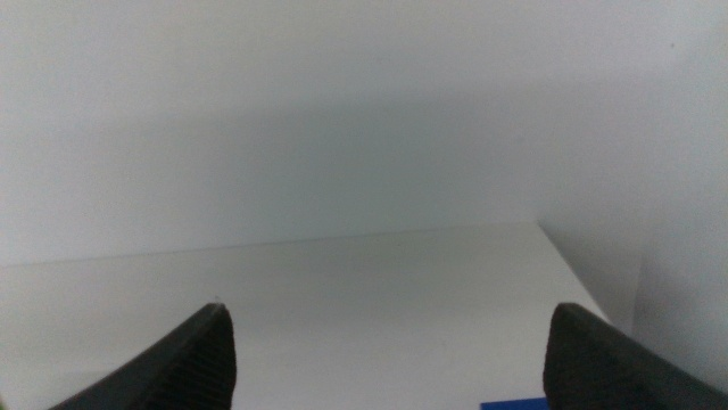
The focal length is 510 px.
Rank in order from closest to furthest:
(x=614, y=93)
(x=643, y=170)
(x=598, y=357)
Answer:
(x=598, y=357)
(x=614, y=93)
(x=643, y=170)

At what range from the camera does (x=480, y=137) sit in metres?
0.629

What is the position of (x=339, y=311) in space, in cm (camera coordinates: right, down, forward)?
(-1.7, 10.6, 52.6)

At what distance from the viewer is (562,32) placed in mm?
580

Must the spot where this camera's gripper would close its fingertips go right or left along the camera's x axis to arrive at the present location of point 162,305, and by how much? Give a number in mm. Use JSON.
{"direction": "left", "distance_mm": 221}

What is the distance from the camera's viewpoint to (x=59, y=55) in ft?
1.917

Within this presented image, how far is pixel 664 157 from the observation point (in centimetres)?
62.2

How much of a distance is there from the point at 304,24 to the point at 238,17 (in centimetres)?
7.3

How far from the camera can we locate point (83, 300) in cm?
59.3

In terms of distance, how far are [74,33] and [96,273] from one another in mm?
287

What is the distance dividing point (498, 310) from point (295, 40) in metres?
0.364

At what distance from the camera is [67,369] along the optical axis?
480mm

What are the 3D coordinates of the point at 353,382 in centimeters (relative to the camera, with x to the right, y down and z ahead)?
(-0.3, 14.6, 43.0)

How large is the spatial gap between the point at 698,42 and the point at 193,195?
60.0 cm

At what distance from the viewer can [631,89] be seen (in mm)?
607

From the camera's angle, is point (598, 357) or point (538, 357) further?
point (538, 357)

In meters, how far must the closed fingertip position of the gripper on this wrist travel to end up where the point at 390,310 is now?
0.408

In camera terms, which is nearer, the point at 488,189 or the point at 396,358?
the point at 396,358

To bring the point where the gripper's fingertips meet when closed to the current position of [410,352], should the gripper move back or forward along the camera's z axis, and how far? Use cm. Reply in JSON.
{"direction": "forward", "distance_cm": 33.8}

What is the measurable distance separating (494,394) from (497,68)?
1.199 ft

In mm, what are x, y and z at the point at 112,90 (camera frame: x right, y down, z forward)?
(-284, -136, 601)

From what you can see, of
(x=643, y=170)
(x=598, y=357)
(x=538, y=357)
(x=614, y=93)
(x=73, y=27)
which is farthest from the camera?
(x=643, y=170)

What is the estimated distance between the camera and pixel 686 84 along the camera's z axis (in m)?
0.568

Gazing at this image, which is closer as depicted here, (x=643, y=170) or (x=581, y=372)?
(x=581, y=372)

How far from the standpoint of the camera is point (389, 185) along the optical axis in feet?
2.145

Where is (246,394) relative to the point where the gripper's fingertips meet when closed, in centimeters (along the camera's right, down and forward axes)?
(-9.9, 12.3, 30.9)

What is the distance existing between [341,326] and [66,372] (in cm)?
25.6
